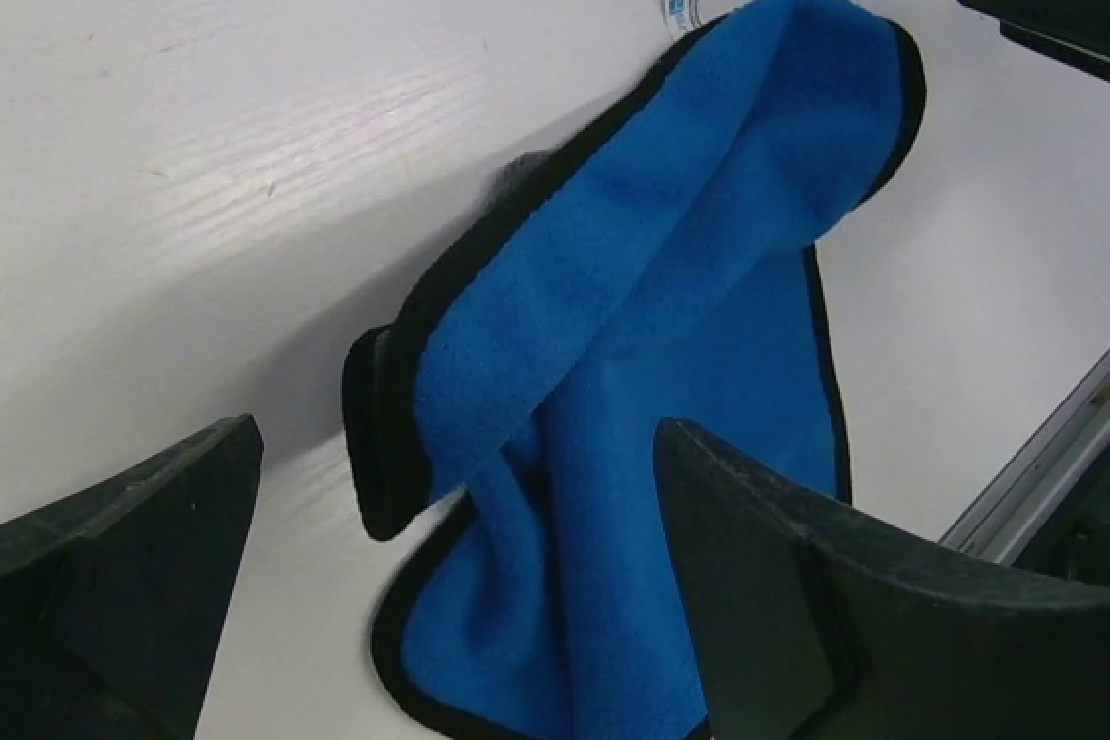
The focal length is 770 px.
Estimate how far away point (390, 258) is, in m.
0.230
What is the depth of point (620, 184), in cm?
24.3
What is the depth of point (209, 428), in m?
0.136
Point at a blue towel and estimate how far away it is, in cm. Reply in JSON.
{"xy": [508, 390], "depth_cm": 20.0}
